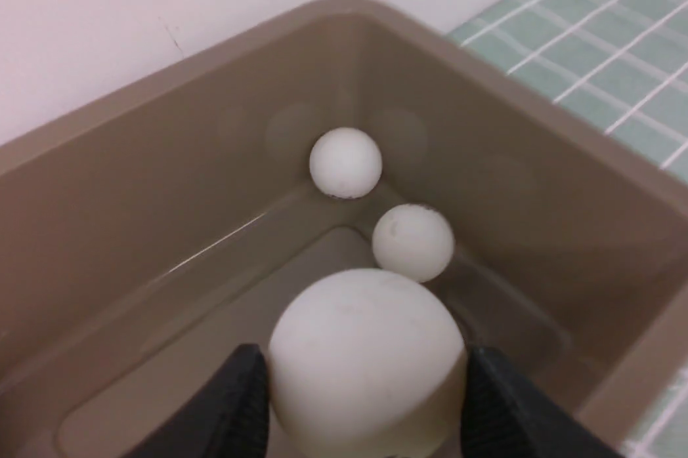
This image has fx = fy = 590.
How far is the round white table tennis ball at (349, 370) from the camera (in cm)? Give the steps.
Real span ≈ 3.7 cm
Edge pixels: (270, 376), (465, 363)
Span in the image = √((465 − 270)² + (376 − 363)²) = 195 px
Depth = focal length × real span ÷ span in the image = 590 × 3.7 ÷ 195 = 11.2 cm
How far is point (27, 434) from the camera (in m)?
0.274
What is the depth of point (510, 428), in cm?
9.0
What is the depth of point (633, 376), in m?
0.191
